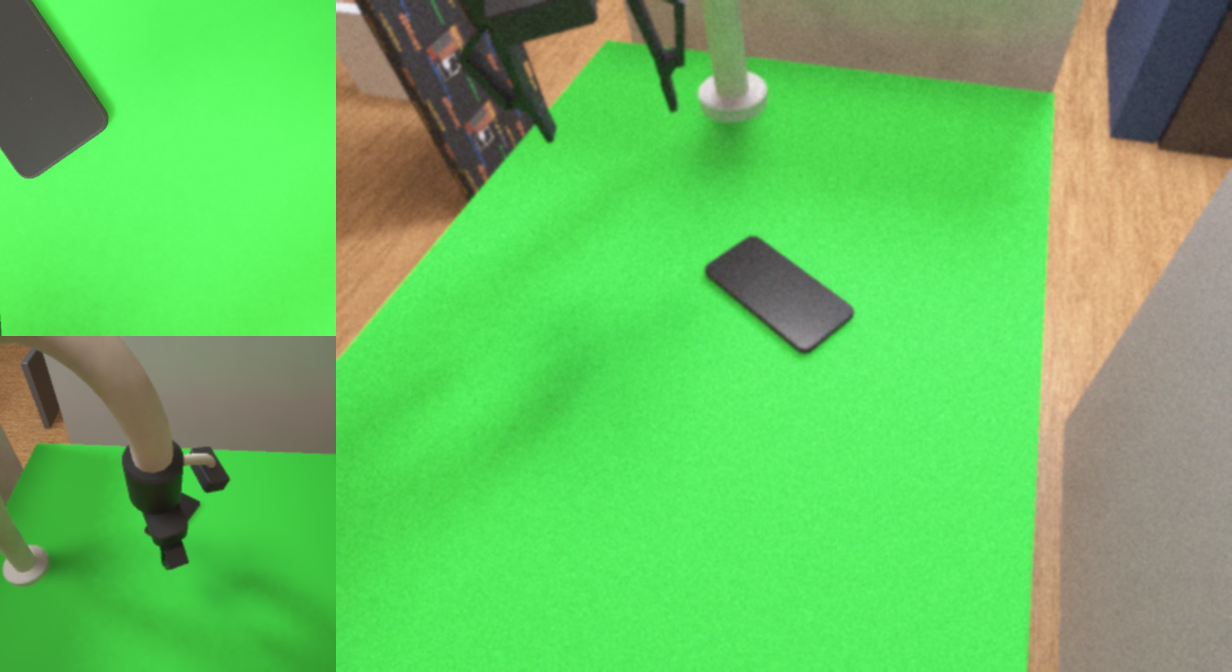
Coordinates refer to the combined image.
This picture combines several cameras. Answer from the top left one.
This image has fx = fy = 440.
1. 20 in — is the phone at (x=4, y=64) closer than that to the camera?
Yes.
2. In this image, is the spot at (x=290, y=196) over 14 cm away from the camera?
Yes.
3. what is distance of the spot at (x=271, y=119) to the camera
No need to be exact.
27 cm.
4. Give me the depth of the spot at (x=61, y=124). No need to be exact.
28 cm.
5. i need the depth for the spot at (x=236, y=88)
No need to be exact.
27 cm.
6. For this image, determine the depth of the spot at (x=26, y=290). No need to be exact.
31 cm.
